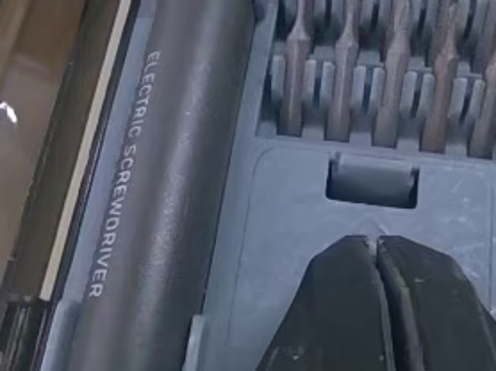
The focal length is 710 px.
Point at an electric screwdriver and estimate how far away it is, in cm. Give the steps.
Pixel: (163, 186)
Endpoints: (129, 131), (229, 150)
Span in pixels = sqrt((229 - 129)^2 + (150 - 131)^2) = 102 px
Actual span: about 1.5 cm
Distance from the camera = focal length * actual span / span in pixels = 710 * 1.5 / 102 = 10.4 cm
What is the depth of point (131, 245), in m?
0.10
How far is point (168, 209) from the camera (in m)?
0.10
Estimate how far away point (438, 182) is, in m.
0.11
